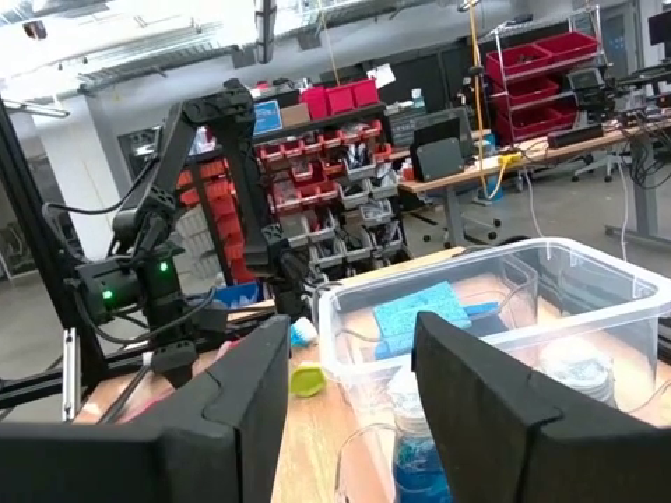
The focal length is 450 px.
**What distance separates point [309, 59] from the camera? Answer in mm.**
~4944 mm.

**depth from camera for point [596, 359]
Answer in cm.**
~23.9 cm.

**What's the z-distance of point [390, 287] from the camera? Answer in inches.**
~19.4 in.

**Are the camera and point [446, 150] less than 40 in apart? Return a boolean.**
False

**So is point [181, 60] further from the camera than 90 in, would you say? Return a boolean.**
True

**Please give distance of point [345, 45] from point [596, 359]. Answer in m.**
~5.125 m.

